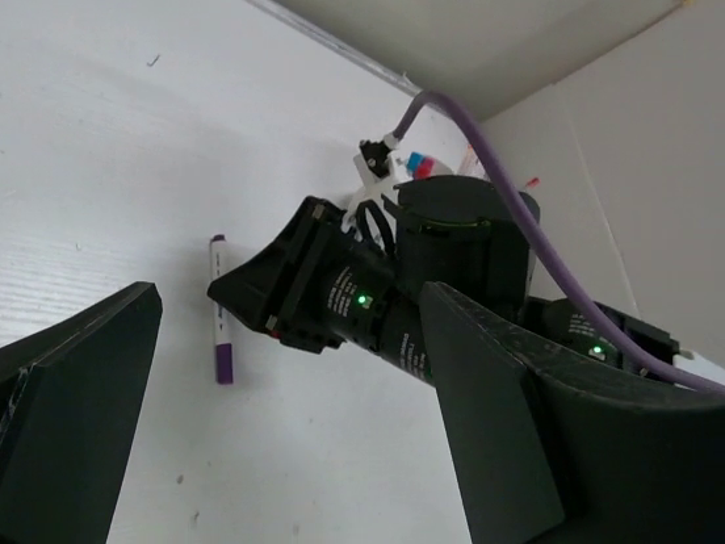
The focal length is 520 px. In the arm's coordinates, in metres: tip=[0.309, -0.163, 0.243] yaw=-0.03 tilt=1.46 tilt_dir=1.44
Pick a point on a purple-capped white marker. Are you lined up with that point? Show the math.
Purple-capped white marker: at (223, 369)
Where the gripper would land if lowered straight down: (36, 414)
Offset right in the picture ≈ 0.123 m
Offset up in the picture ≈ 0.048 m
Picture right, in the arm's axes = (cos(yaw), sin(yaw)) = (cos(-0.03), sin(-0.03)) = (1.000, -0.030)
Picture up, in the arm's axes = (-sin(yaw), cos(yaw)) = (0.030, 1.000)
Move = offset right · picture right + offset up · picture up = 0.123 · (1.000, -0.030) + 0.048 · (0.030, 1.000) = (0.124, 0.044) m
New position = tip + move = (0.309, -0.163) + (0.124, 0.044) = (0.433, -0.119) m
Distance to move = √(0.124² + 0.044²) = 0.132 m
Lined up (within 0.02 m)? 0.132 ≥ 0.02, so no
